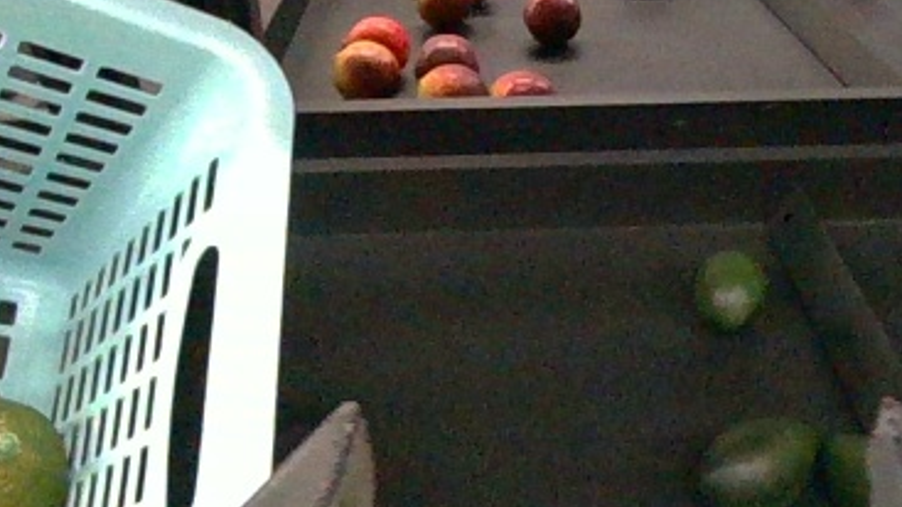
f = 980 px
How far must the fingertips go to be at the basket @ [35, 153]?
[A] 20.1 centimetres [B] 174.1 centimetres [C] 84.8 centimetres [D] 41.3 centimetres
[D]
